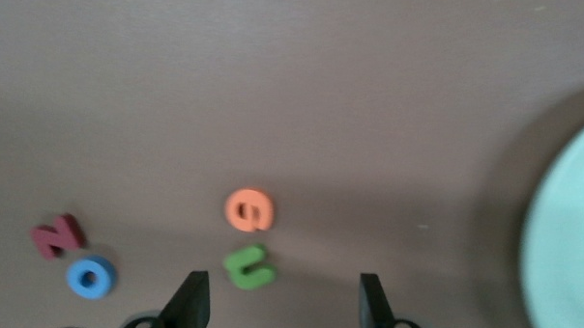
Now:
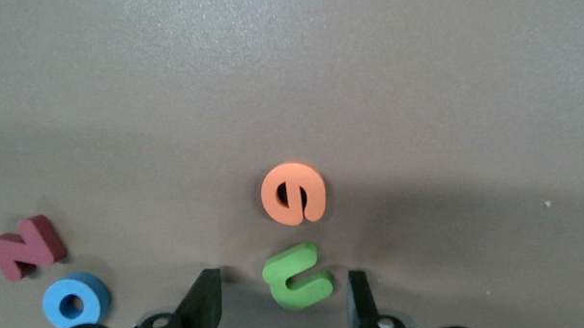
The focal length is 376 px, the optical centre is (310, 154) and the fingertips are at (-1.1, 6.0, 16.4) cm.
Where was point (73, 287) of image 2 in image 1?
[89, 265]
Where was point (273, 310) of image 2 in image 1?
[231, 288]
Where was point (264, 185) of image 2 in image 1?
[229, 203]
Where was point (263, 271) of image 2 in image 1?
[226, 262]
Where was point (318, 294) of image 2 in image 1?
[264, 279]
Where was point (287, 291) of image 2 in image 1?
[242, 276]
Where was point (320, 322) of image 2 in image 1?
[264, 298]
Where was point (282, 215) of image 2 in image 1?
[241, 224]
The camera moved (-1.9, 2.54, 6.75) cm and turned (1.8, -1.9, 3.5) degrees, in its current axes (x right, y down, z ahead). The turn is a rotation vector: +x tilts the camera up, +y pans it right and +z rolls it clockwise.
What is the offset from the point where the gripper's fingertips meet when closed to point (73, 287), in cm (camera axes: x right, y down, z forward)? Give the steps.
In image 1: (89, 265)
Lens distortion: small
Corrected for the turn = (89, 265) rotated by (-1.8, 1.9, -3.5) degrees = (111, 289)
Shift in x = 111 - 73 = 38 px
Pixels from centre = 111 - 310 = -199 px
Depth = (focal length · move right - pixels from centre · move ahead) / shift = (376 · (-1.9) - (-199) · 6.75) / 38 = (-714.4 - (-1343.25)) / 38 = 628.85 / 38 = 16.5 cm
Right of the camera ≈ -10.6 cm
Down from the camera ≈ 5.9 cm
Offset = (right, down, depth) - fingertips = (-10.6, 5.9, 16.5) - (-1.1, 6.0, 16.4) = (-9.5, -0.1, 0.1) cm
Between the fingers? no
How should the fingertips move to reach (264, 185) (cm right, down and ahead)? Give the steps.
In image 1: (229, 203)
Lens distortion: small
Corrected for the turn = (229, 203) rotated by (-1.8, 1.9, -3.5) degrees = (245, 219)
Shift in y = 219 - 185 = 34 px
Pixels from centre = 219 - 154 = 65 px
Depth = (focal length · move down - pixels from centre · move ahead) / shift = (376 · 2.54 - 65 · 6.75) / 34 = (955.04 - 438.75) / 34 = 516.29 / 34 = 15.2 cm
Right of the camera = (x - centre x) · depth / focal length = (264 - 310) · 15.2 / 376 = -1.9 cm
Down from the camera = (y - centre y) · depth / focal length = (185 - 154) · 15.2 / 376 = 1.3 cm
Offset = (right, down, depth) - fingertips = (-1.9, 1.3, 15.2) - (-1.1, 6.0, 16.4) = (-0.8, -4.7, -1.2) cm
Between the fingers? no
